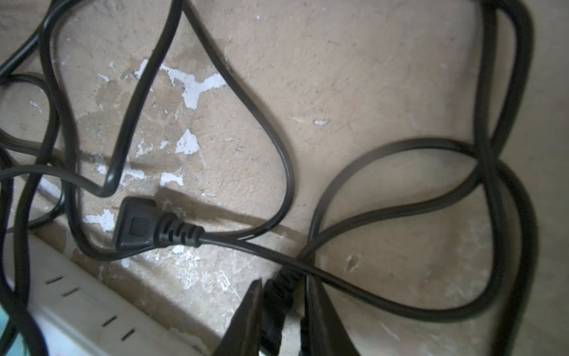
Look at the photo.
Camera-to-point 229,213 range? I'd estimate 11.5 cm.
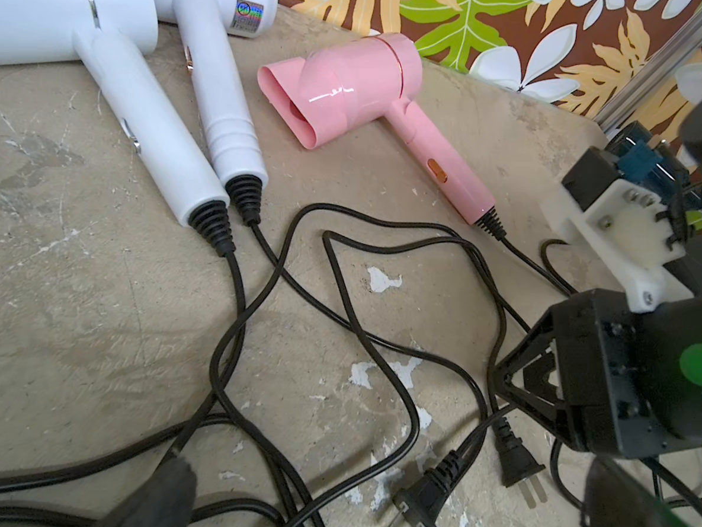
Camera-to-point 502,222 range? I'd estimate 41.0 cm.
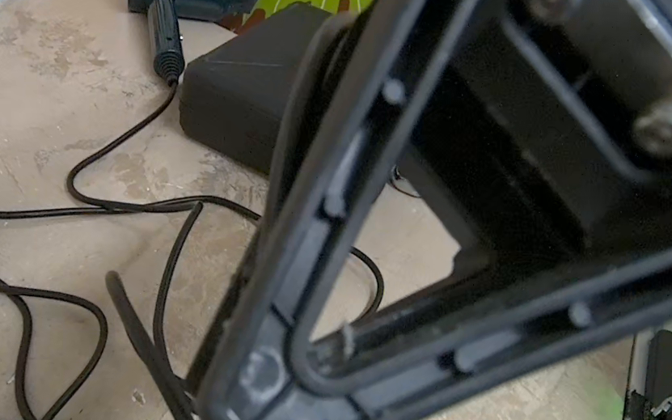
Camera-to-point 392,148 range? I'd estimate 7.0 cm.
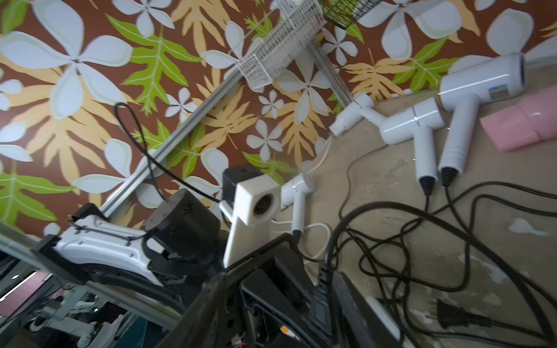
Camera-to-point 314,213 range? I'd estimate 55.9 cm.
